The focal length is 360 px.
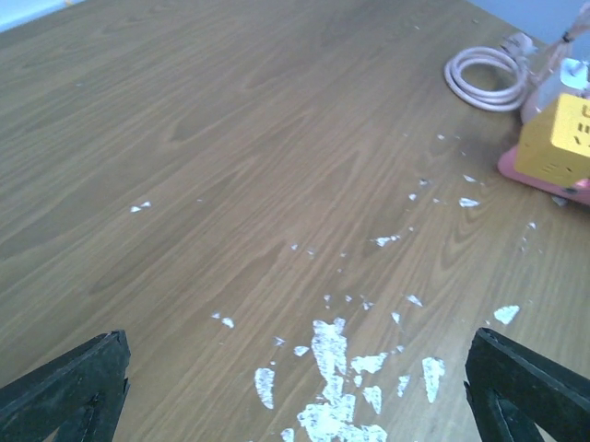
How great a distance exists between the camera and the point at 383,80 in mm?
453

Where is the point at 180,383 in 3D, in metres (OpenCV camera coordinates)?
(-0.077, 0.108, 0.244)

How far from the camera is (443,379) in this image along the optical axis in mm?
278

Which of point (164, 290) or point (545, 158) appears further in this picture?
point (545, 158)

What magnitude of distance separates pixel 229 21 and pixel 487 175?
0.365m

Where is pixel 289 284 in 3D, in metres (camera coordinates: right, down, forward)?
(-0.004, 0.048, 0.294)

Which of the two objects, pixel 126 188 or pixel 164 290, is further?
pixel 126 188

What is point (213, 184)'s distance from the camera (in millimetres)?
329

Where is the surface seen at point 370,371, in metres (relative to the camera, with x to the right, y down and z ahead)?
(0.057, 0.110, 0.271)

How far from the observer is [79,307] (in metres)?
0.256

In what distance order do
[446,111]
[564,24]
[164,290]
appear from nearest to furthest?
1. [164,290]
2. [446,111]
3. [564,24]

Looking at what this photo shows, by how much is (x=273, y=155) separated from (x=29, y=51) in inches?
10.81

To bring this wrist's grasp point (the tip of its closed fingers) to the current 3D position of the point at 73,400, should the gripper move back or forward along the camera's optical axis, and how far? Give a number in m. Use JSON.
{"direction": "back", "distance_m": 0.023}

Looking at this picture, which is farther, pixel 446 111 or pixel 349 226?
pixel 446 111

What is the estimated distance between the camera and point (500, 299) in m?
0.324

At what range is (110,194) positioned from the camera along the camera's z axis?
11.99 inches

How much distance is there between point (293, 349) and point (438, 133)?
0.993 feet

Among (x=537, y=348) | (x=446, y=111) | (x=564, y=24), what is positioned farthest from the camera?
(x=564, y=24)

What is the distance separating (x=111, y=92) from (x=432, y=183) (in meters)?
0.343

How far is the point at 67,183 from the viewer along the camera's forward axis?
302 millimetres

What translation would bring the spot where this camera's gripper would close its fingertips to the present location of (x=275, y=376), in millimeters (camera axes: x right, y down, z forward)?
(-14, 74, 162)

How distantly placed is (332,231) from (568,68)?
1.101 feet

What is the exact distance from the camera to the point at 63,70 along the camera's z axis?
364 millimetres

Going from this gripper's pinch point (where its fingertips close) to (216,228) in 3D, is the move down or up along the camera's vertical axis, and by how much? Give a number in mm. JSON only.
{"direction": "up", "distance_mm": 31}

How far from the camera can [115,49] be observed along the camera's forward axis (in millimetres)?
393

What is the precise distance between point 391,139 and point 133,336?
1.046ft

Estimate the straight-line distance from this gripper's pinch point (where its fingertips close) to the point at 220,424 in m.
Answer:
0.178
